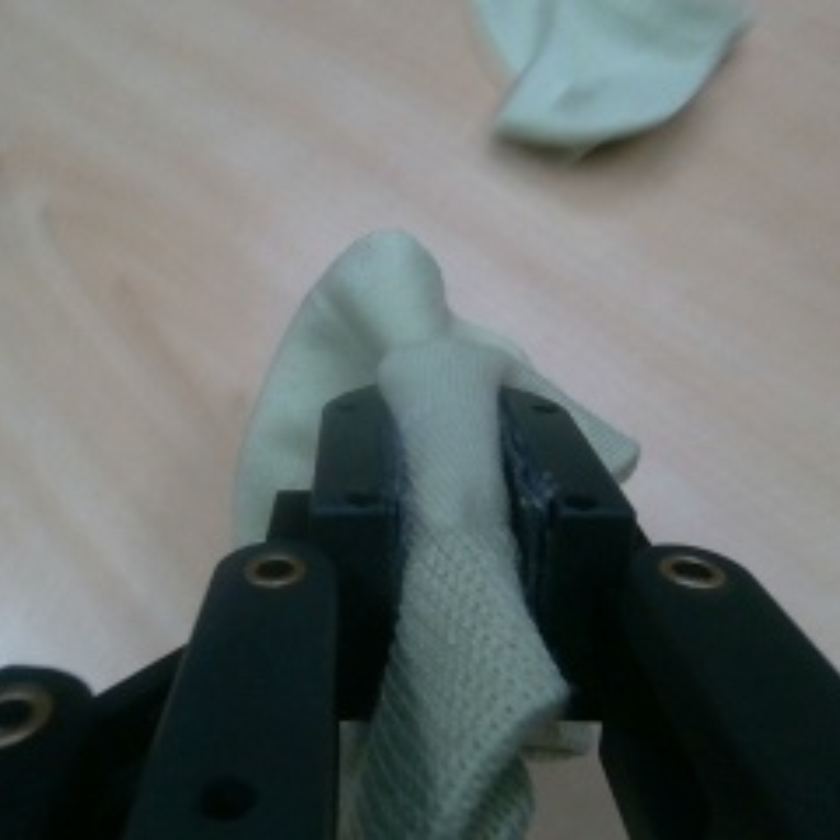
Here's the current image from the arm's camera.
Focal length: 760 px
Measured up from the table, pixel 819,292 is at zero centimetres.
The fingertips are five centimetres off the table.
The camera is fifteen centimetres above the table.
